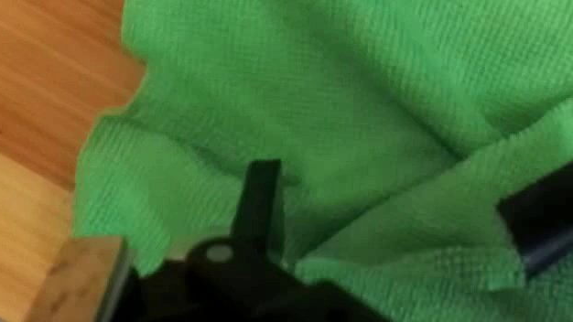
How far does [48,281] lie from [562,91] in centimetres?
13.4

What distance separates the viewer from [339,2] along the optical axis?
17.7cm

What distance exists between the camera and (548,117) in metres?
0.17

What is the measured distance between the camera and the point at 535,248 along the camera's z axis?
0.16 m

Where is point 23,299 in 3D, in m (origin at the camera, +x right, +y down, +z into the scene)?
(-0.081, 0.043, 0.223)

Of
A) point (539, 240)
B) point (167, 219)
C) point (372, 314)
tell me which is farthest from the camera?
point (167, 219)

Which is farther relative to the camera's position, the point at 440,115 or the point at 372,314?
the point at 440,115

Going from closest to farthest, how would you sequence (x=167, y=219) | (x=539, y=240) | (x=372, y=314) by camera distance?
1. (x=372, y=314)
2. (x=539, y=240)
3. (x=167, y=219)

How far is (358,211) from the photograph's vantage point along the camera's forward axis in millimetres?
189

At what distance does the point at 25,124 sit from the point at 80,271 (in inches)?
4.48

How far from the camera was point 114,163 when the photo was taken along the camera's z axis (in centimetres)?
19.7

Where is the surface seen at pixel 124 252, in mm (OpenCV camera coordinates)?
(-27, 15, 117)

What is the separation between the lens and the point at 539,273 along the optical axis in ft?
0.54

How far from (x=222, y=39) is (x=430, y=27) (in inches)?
2.30

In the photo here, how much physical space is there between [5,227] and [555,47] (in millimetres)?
172

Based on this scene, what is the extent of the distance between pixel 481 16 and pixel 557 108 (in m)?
0.03

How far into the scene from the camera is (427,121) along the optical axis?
183 millimetres

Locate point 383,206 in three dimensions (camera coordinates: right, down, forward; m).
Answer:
(0.027, 0.012, 0.183)

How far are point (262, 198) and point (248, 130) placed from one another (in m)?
0.06

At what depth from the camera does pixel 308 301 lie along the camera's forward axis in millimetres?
95

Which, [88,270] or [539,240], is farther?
[539,240]

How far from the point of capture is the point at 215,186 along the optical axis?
0.625ft

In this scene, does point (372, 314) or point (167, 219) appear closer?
point (372, 314)
